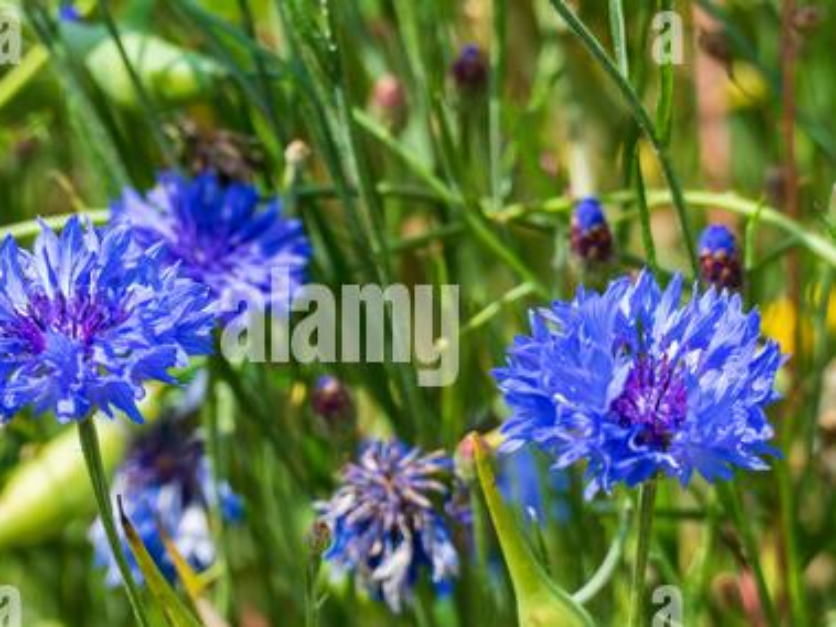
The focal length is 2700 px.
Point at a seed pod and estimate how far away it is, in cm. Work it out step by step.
Pixel: (151, 69)
Edge pixels: (84, 60), (221, 78)
Apparent size = sqrt((221 - 84)**2 + (78 - 60)**2) = 138 px
True size ~ 2.8 cm
Distance = focal length * true size / apparent size = 2700 * 2.8 / 138 = 54.8 cm
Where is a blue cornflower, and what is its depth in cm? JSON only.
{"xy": [62, 325], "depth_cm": 41.7}
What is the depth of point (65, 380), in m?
0.405
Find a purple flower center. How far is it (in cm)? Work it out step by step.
Pixel: (67, 319)
Edge pixels: (16, 327), (126, 314)
Apparent size = sqrt((126 - 16)**2 + (327 - 314)**2) = 111 px
True size ~ 1.7 cm
Distance = focal length * true size / apparent size = 2700 * 1.7 / 111 = 41.4 cm
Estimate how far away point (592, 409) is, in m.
0.393
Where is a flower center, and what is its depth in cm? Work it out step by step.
Pixel: (654, 400)
Edge pixels: (649, 444), (662, 356)
Apparent size = sqrt((662 - 649)**2 + (444 - 356)**2) = 89 px
True size ~ 1.3 cm
Distance = focal length * true size / apparent size = 2700 * 1.3 / 89 = 39.4 cm
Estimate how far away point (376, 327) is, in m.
0.527
